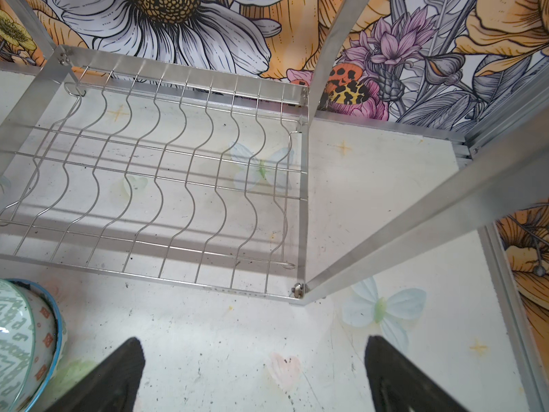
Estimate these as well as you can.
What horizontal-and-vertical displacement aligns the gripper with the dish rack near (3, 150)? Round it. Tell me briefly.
Jog 12 in left and 1 in up.
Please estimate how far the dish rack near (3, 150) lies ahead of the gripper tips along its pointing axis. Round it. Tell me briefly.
It's 9 in.
